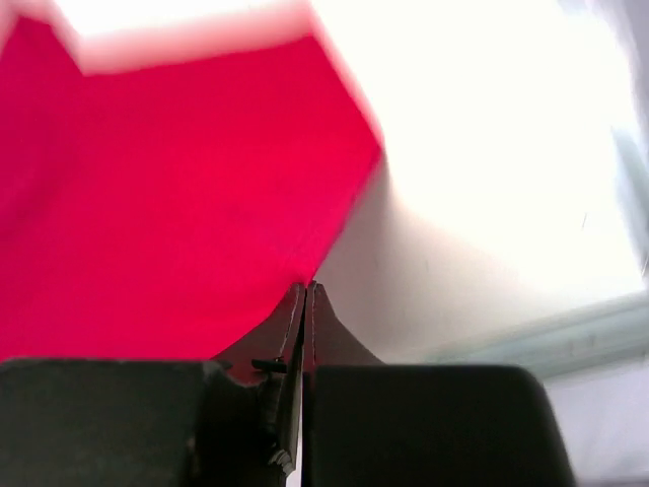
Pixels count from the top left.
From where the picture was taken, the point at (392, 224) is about 16 inches away.
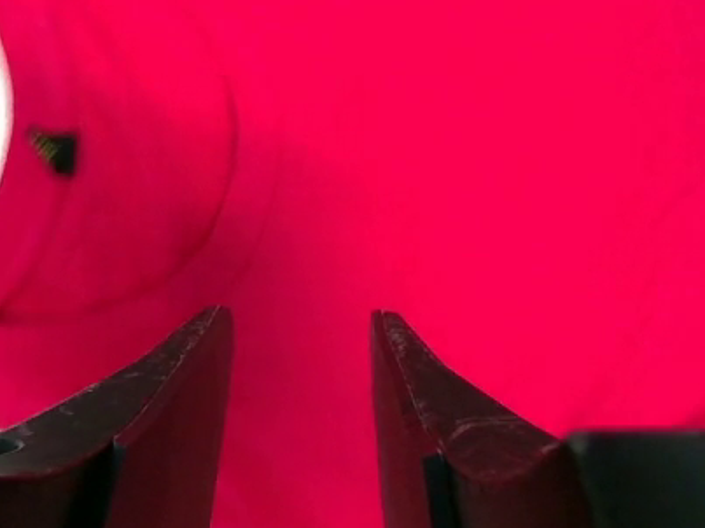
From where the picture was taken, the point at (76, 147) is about 10 inches away.
